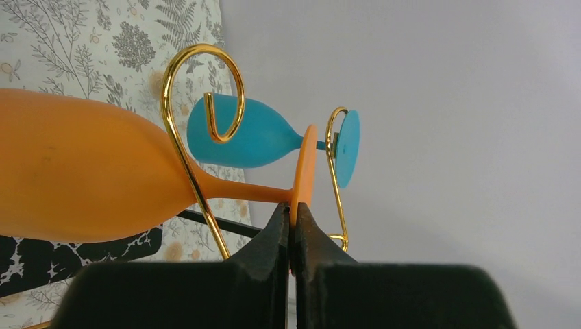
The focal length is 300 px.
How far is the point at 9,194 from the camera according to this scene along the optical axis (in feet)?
0.41

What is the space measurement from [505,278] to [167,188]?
617 millimetres

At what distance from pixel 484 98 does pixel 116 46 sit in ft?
1.68

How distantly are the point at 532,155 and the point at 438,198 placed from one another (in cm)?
15.1

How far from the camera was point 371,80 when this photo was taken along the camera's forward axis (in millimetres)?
491

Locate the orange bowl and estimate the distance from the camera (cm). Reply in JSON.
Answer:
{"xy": [82, 171], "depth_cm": 12.9}

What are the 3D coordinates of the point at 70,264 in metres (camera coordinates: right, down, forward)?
(-0.236, 0.102, 0.310)

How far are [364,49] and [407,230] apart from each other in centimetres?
33.9

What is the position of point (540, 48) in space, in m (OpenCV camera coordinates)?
(0.332, -0.161, 0.394)

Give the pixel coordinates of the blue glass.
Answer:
(246, 136)

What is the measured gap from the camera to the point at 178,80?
46.0cm

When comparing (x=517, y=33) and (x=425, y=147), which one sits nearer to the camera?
(x=517, y=33)

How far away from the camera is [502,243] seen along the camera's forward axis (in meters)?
0.51

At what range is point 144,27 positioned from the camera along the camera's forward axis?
39.7 cm

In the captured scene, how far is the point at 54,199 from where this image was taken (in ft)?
0.42

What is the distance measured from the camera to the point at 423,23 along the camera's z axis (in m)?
0.43

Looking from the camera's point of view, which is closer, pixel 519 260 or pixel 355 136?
pixel 355 136

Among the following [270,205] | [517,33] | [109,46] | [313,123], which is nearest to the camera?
[109,46]

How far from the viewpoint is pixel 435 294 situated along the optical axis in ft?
0.10
